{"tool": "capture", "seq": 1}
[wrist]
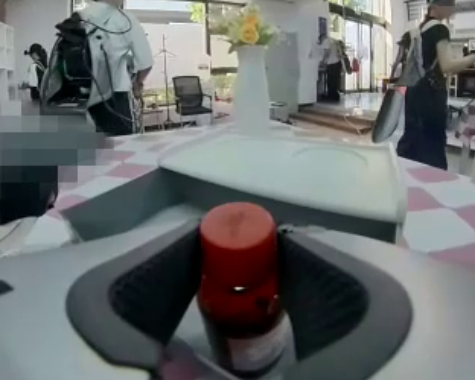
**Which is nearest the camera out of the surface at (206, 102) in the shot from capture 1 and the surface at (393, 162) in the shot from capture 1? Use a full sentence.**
Comparing the surface at (206, 102) in the shot from capture 1 with the surface at (393, 162) in the shot from capture 1, the nearer to the camera is the surface at (393, 162) in the shot from capture 1.

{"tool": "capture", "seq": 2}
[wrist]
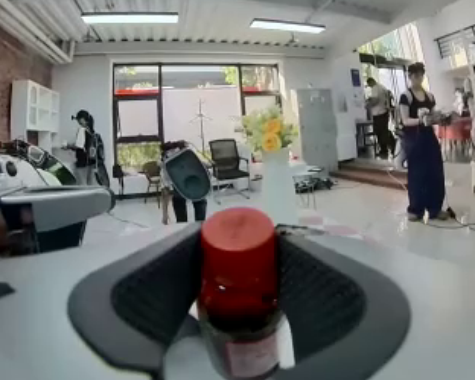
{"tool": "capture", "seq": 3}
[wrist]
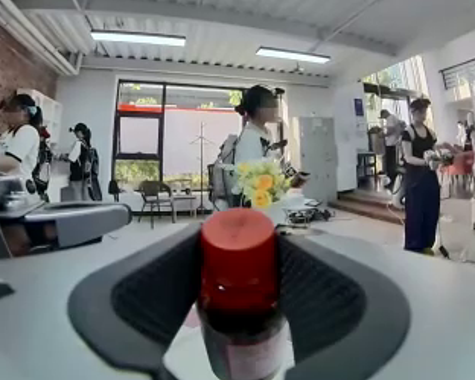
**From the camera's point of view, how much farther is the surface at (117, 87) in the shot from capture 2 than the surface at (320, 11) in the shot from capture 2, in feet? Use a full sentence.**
The distance from the camera to the surface at (117, 87) in the shot from capture 2 exceeds that to the surface at (320, 11) in the shot from capture 2 by 4.0 feet.

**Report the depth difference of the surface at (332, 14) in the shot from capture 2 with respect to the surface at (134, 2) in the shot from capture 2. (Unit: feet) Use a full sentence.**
The depth of the surface at (332, 14) in the shot from capture 2 exceeds that of the surface at (134, 2) in the shot from capture 2 by 1.2 feet.

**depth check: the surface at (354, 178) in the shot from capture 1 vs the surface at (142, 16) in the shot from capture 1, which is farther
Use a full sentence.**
Between the surface at (354, 178) in the shot from capture 1 and the surface at (142, 16) in the shot from capture 1, the one lying at greater depth is the surface at (142, 16) in the shot from capture 1.

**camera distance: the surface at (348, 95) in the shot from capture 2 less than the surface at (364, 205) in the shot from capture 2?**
Nope.

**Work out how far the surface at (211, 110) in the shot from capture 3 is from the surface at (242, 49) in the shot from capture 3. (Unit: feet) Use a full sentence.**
The real-world distance between the surface at (211, 110) in the shot from capture 3 and the surface at (242, 49) in the shot from capture 3 is approximately 4.4 feet.

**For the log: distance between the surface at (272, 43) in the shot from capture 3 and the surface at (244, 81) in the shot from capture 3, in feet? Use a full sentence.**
Between the surface at (272, 43) in the shot from capture 3 and the surface at (244, 81) in the shot from capture 3, the distance is 3.9 feet.

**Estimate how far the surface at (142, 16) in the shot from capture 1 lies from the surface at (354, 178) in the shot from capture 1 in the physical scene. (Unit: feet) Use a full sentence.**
The distance separating the surface at (354, 178) in the shot from capture 1 and the surface at (142, 16) in the shot from capture 1 is roughly 14.5 feet.

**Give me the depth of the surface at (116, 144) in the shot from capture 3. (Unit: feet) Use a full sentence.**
As far as I can tell, the surface at (116, 144) in the shot from capture 3 is 13.0 feet from the camera.

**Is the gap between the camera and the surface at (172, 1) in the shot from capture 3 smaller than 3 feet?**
Nope.

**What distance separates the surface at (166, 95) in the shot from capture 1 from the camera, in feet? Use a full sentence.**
The distance from the camera to the surface at (166, 95) in the shot from capture 1 comes out to 12.4 feet.

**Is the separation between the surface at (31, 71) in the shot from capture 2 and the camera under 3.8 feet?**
Nope.

